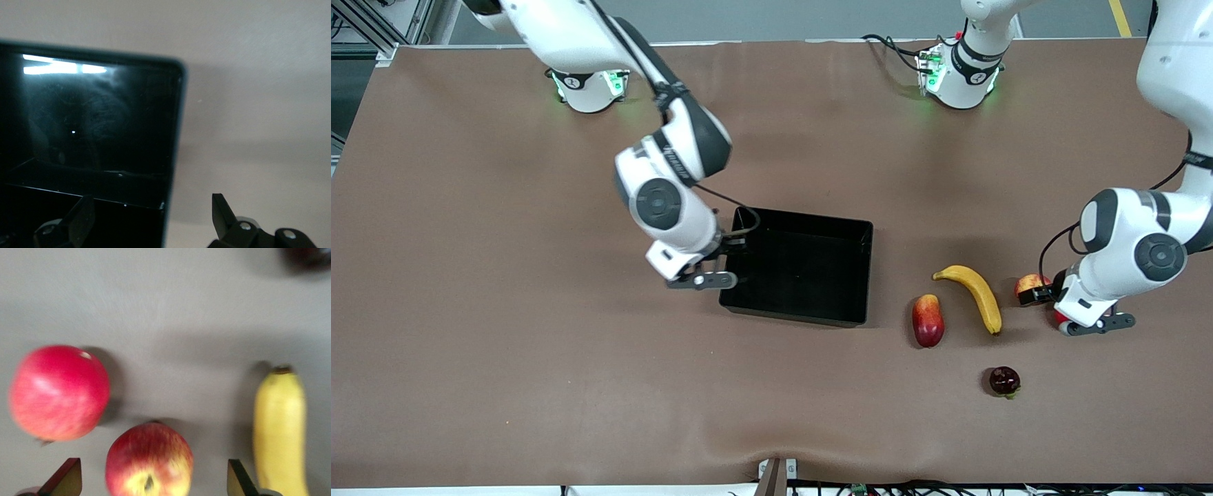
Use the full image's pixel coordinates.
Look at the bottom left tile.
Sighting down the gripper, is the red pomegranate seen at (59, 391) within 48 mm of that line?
no

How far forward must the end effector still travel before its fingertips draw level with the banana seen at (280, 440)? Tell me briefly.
The banana seen at (280, 440) is 33 mm ahead.

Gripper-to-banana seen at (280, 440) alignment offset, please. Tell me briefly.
Slide 98 mm to the right and 10 mm up.

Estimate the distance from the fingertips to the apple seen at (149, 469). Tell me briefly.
Approximately 18 mm.

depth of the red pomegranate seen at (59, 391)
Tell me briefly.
It's about 174 mm away.

